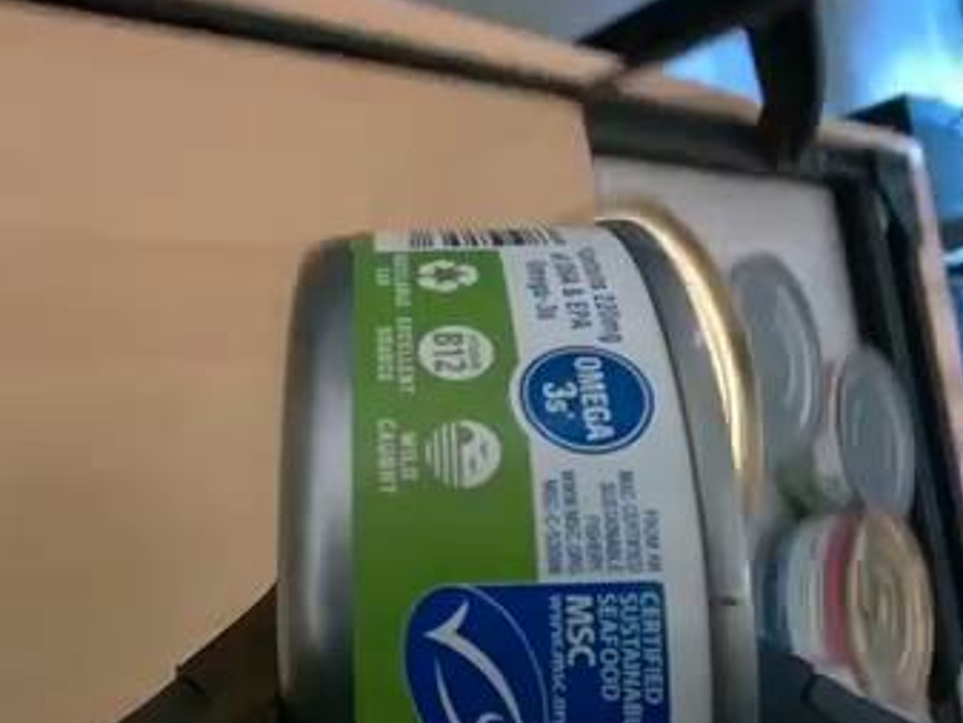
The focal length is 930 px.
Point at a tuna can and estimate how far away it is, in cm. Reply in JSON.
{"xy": [515, 601], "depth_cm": 6.4}
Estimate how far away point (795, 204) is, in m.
0.47
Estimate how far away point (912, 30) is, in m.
2.94
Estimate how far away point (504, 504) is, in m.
0.07
